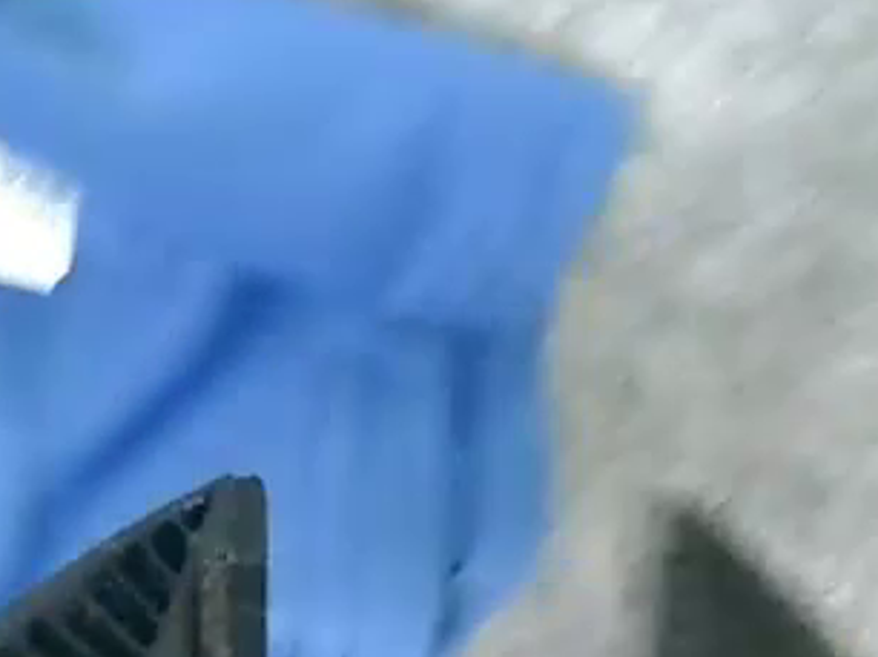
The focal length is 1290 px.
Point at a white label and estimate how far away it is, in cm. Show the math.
Location: (10, 219)
Edge pixels: (0, 285), (31, 162)
Size in the image = √((31 - 0)² + (285 - 162)²) = 127 px
Physical size ≈ 1.9 cm
Distance from the camera = focal length × physical size / size in the image = 1290 × 1.9 / 127 = 19.3 cm
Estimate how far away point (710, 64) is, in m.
0.204
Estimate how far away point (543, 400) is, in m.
0.211
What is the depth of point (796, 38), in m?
0.206
